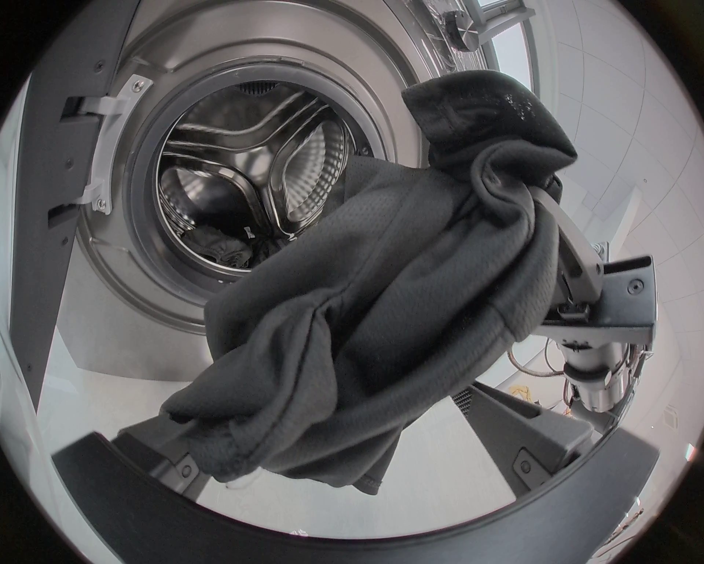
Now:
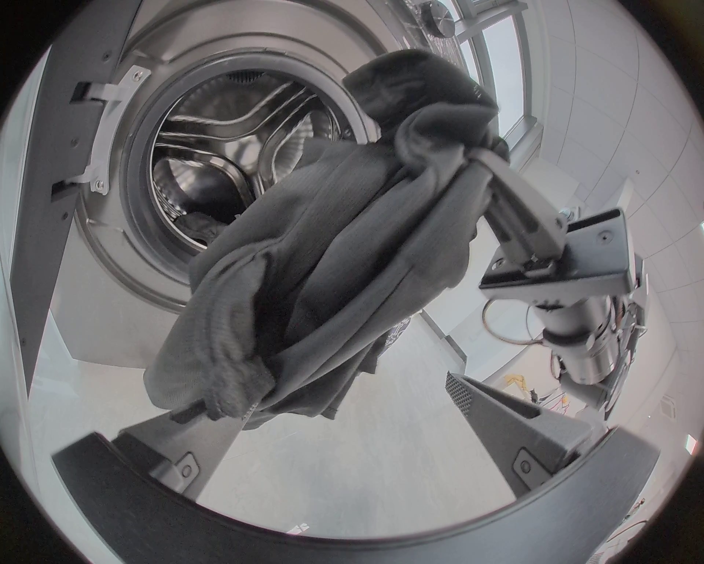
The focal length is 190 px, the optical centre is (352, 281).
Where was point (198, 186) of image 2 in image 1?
[206, 196]
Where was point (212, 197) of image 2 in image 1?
[221, 207]
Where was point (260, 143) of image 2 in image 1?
[271, 154]
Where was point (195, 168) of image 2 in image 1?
[203, 178]
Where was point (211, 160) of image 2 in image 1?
[220, 170]
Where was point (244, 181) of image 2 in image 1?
[253, 192]
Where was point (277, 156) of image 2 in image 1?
[288, 167]
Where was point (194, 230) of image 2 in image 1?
[203, 245]
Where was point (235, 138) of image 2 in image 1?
[245, 149]
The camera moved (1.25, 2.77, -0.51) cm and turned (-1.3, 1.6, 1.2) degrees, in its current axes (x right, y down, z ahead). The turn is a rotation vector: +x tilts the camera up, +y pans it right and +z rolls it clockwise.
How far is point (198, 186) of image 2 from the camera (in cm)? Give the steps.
Same point in image 1: (206, 196)
Lens distortion: too large to triangulate
Estimated depth ≈ 35.9 cm
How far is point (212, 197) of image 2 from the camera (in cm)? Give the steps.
Same point in image 1: (221, 207)
Lens distortion: too large to triangulate
Estimated depth ≈ 39.7 cm
